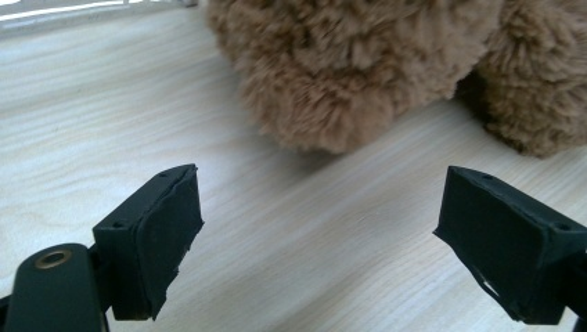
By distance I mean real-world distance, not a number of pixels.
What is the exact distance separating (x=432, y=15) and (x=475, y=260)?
0.073 m

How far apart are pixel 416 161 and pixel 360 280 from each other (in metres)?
0.076

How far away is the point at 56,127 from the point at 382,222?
17.0 cm

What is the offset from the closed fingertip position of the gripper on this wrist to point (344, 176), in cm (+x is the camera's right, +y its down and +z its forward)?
(1.7, -0.2, 4.4)

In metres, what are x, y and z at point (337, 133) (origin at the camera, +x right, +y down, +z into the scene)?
(0.015, -0.011, 0.105)

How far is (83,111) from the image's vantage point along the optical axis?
6.23 inches

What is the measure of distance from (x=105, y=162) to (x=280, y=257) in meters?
0.095

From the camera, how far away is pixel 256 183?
0.148 metres

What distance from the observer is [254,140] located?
6.37 inches

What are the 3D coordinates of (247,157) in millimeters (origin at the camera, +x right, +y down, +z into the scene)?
(-24, -5, 156)

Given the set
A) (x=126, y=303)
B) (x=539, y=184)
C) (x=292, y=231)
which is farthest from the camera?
(x=539, y=184)

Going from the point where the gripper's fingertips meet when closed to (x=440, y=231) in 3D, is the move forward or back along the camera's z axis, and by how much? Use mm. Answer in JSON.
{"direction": "back", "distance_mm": 18}

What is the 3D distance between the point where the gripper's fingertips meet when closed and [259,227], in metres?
0.040

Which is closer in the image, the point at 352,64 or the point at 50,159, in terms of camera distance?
the point at 352,64

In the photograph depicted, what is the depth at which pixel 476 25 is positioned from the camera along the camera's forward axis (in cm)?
10.9

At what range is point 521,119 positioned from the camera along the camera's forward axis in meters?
0.171

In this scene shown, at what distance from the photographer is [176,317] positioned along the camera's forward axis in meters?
0.114

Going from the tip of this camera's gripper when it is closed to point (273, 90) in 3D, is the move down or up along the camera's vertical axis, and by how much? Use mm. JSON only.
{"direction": "up", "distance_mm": 32}

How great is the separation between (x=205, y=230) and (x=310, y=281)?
0.167ft

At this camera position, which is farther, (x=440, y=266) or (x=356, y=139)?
(x=440, y=266)

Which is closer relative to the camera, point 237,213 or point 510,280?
point 510,280

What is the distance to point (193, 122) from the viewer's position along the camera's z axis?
163mm

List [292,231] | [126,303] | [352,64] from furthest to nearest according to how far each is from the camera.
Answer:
[292,231], [352,64], [126,303]

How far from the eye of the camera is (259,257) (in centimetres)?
13.0

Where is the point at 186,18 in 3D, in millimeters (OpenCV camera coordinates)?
(-75, -104, 210)

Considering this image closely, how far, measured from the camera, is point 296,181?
5.98 inches

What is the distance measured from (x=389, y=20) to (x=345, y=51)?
0.050 feet
